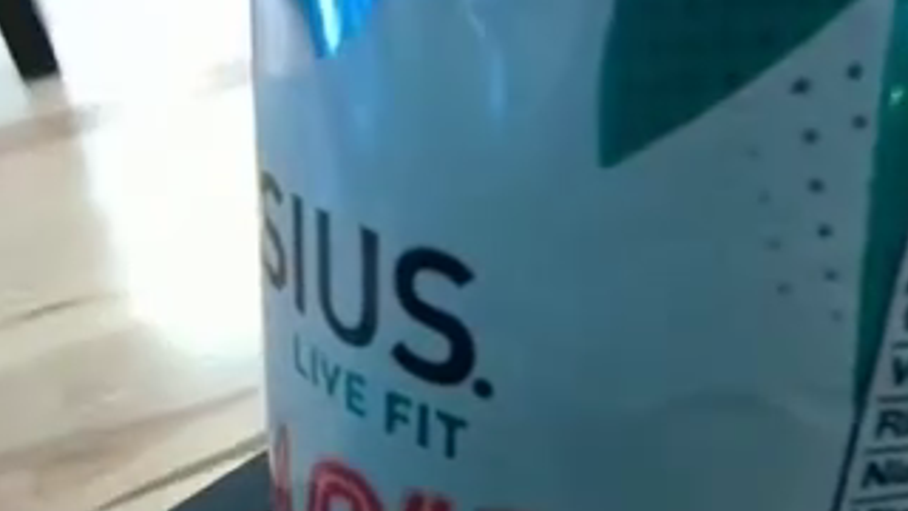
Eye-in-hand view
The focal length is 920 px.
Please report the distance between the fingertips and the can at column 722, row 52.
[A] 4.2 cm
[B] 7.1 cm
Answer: B
